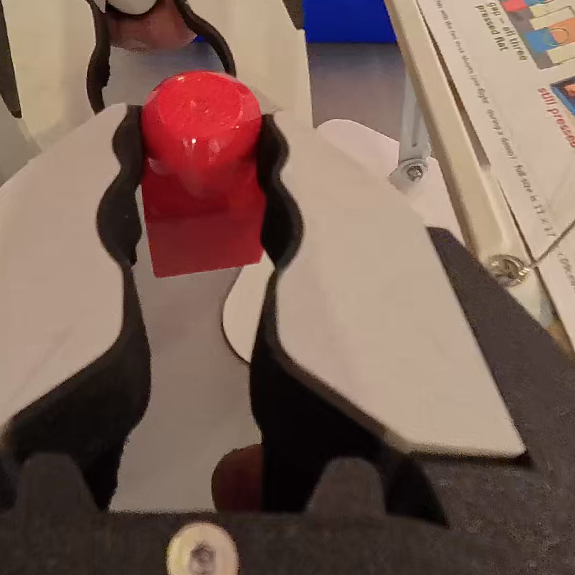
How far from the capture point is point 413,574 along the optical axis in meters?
0.057

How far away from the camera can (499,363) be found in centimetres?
7.9

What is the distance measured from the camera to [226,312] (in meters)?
0.366

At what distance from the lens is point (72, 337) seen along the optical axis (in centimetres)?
7.2

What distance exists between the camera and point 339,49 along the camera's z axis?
0.513m

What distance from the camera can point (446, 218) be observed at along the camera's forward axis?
1.472ft

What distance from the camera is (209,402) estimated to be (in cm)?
34.5

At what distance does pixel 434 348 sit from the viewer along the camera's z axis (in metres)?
0.080
